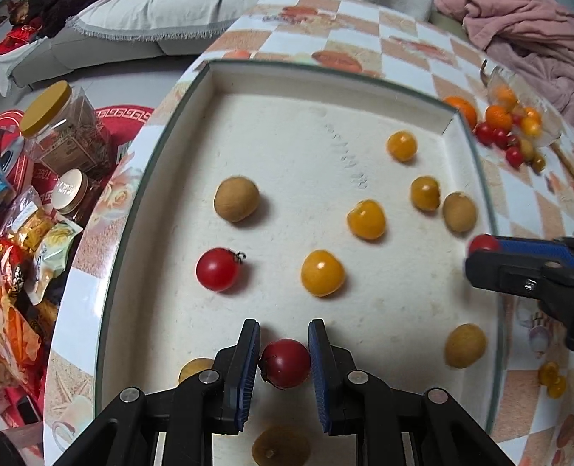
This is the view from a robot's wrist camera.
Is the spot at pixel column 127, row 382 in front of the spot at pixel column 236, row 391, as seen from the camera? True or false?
False
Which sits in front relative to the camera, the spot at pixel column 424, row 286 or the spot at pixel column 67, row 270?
spot at pixel column 424, row 286
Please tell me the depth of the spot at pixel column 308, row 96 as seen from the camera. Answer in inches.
7.6
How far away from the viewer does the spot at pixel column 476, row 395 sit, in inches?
4.1
